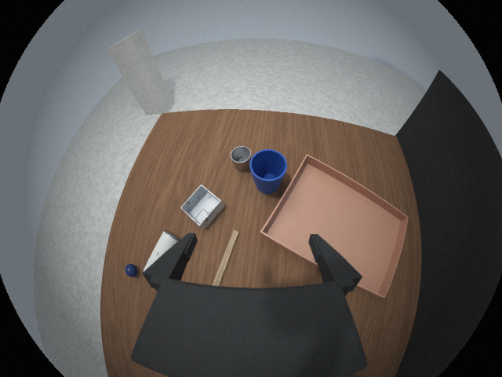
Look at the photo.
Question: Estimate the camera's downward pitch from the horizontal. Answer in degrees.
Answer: Roughly 66 degrees

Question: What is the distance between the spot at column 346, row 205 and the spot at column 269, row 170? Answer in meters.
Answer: Roughly 0.238 m

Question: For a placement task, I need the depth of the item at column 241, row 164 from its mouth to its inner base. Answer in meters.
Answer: Roughly 0.048 m

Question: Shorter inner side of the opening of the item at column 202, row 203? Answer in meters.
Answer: Roughly 0.069 m

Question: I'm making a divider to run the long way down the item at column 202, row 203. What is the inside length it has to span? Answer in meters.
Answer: Roughly 0.078 m

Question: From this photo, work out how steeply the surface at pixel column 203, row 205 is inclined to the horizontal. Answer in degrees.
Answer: Roughly 0 degrees

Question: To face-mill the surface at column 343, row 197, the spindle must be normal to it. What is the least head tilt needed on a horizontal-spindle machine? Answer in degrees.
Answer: Roughly 90 degrees

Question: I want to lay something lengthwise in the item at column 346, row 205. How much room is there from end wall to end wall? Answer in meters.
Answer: Roughly 0.378 m

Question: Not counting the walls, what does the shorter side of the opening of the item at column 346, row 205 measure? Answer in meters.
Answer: Roughly 0.241 m

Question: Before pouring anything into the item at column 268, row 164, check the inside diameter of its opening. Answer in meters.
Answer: Roughly 0.076 m

